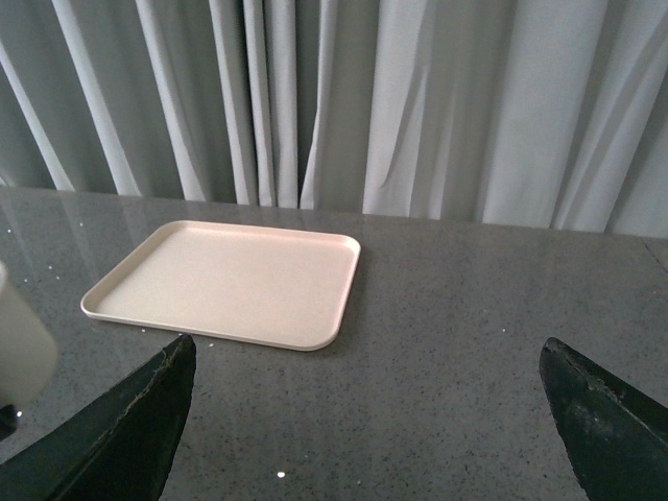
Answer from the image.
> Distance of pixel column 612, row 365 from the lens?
15.9 inches
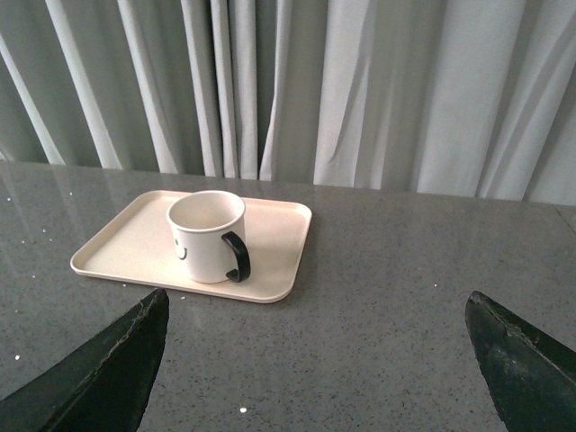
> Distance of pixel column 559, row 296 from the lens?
16.8 inches
